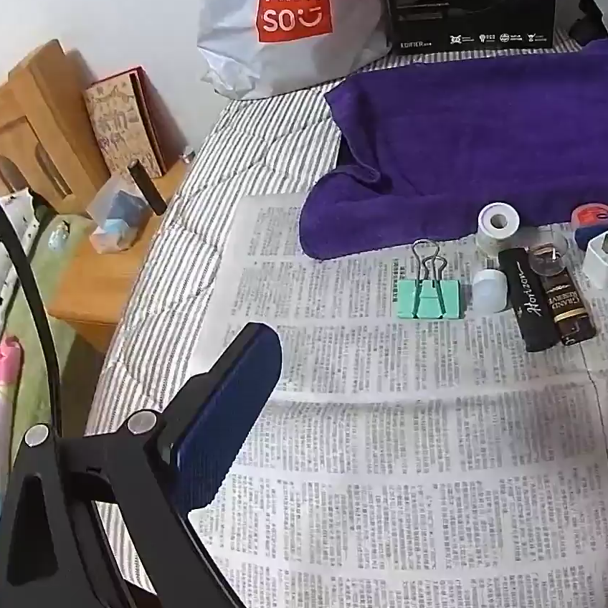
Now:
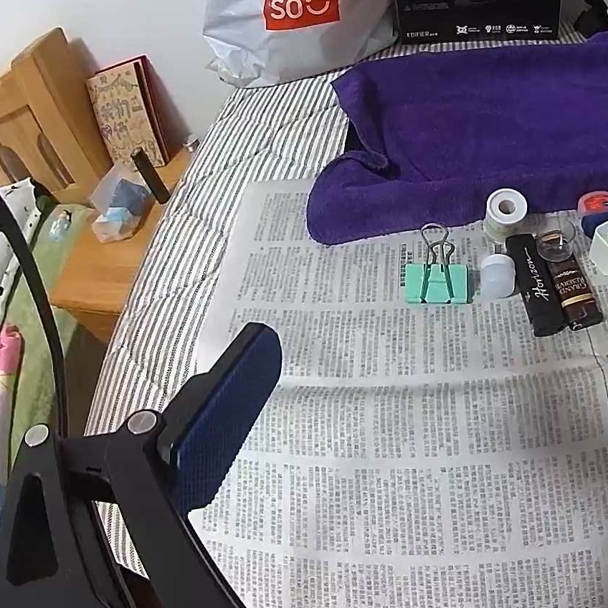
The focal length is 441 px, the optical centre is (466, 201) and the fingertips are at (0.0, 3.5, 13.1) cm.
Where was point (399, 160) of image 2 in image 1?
[391, 174]
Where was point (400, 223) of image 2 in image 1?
[392, 237]
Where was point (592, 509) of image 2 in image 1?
[584, 525]
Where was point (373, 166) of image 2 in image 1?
[366, 181]
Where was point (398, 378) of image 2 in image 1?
[390, 394]
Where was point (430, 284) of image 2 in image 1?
[422, 299]
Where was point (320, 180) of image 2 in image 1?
[312, 195]
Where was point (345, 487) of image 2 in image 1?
[338, 503]
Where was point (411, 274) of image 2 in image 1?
[404, 289]
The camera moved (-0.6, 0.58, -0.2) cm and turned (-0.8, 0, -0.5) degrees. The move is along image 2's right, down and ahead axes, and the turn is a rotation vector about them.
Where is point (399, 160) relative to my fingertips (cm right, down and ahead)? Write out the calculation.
In image 1: (391, 174)
Lens distortion: small
Without the rotation = (391, 174) rotated by (0.8, 0, 0.5) degrees = (391, 167)
Shift in x = 391 − 399 = -8 px, too small to triangulate
Estimated depth ≈ 37.8 cm
Right of the camera = (x − centre x) × depth / focal length = (399 − 466) × 37.8 / 441 = -5.7 cm
Down from the camera = (y − centre y) × depth / focal length = (160 − 201) × 37.8 / 441 = -3.5 cm
Offset = (right, down, depth) − fingertips = (-5.7, -3.5, 37.8) − (0.0, 3.5, 13.1) = (-5.7, -7.0, 24.7) cm
Is that point where the fingertips would close? no
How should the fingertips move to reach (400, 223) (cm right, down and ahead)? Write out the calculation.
In image 1: (392, 237)
Lens distortion: small
Without the rotation = (392, 237) rotated by (0.8, 0, 0.5) degrees = (392, 230)
Shift in x = 392 − 400 = -8 px, too small to triangulate
Estimated depth ≈ 32.9 cm
Right of the camera = (x − centre x) × depth / focal length = (400 − 466) × 32.9 / 441 = -4.9 cm
Down from the camera = (y − centre y) × depth / focal length = (223 − 201) × 32.9 / 441 = 1.6 cm
Offset = (right, down, depth) − fingertips = (-4.9, 1.6, 32.9) − (0.0, 3.5, 13.1) = (-4.9, -1.9, 19.8) cm
Is that point where the fingertips would close? no
